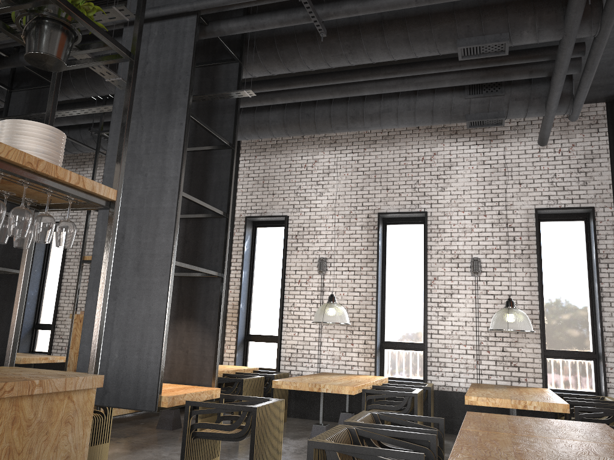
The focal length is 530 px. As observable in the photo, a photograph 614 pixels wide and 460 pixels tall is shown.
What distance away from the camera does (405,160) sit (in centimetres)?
893

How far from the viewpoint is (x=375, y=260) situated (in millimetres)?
8698

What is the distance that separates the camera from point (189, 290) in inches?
218

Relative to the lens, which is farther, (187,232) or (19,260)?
(19,260)

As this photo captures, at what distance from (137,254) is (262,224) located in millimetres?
5157

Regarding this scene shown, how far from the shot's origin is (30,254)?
3.11 meters

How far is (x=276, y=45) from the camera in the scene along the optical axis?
594 centimetres

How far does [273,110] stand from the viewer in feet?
26.2

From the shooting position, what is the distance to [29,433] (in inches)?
91.9

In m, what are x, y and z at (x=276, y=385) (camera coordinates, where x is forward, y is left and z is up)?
(6.31, 0.37, -1.98)

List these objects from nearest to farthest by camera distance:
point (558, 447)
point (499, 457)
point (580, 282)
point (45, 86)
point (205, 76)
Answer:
point (499, 457), point (558, 447), point (205, 76), point (45, 86), point (580, 282)

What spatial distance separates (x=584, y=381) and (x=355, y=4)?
20.5 feet

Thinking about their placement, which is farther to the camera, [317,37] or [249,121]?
[249,121]

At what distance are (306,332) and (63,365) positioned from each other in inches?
195

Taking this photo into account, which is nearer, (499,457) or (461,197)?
(499,457)

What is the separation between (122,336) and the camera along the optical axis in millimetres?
4519

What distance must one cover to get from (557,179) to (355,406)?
15.3 ft

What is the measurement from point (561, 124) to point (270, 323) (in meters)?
5.77

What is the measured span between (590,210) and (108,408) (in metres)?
6.97

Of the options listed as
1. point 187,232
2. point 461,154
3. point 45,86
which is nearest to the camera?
point 187,232

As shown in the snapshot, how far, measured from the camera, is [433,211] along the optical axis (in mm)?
8581

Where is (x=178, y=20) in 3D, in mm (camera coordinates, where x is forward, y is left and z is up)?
(5090, 1226, 1902)

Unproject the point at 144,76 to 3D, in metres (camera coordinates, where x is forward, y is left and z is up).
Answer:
(5.08, 1.56, 1.37)
